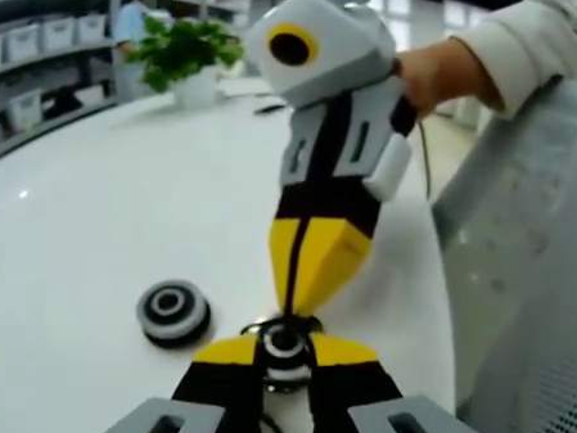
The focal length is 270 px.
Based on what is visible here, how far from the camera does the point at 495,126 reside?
207 mm

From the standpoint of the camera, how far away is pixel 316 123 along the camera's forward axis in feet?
0.529

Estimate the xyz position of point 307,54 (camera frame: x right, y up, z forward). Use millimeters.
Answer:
(11, 87, 128)

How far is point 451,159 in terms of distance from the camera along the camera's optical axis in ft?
7.129

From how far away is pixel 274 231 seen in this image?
14.7 centimetres

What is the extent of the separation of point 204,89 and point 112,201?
585mm

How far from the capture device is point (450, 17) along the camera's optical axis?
3.165 metres

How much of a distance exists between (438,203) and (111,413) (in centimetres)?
33.8

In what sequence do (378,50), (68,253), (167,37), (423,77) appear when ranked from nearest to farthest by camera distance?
(378,50) → (423,77) → (68,253) → (167,37)

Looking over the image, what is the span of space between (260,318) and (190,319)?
1.71 inches

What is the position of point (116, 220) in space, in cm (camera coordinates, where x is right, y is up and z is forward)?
(-17.7, -0.5, 24.2)

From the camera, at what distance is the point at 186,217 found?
24.8cm

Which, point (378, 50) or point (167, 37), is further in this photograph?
point (167, 37)

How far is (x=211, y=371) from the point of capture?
0.074 m

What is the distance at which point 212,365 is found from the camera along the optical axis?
3.10 inches

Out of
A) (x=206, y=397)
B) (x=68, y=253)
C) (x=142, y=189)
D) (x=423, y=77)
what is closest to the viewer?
(x=206, y=397)

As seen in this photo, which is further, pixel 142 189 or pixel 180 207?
pixel 142 189

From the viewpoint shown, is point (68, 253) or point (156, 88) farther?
point (156, 88)

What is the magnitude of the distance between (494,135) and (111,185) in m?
0.460

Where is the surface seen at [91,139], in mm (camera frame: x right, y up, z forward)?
(-499, 194, 542)

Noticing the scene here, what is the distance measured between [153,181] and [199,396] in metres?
0.309

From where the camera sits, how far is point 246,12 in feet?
11.496

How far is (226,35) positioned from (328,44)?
75.2 centimetres
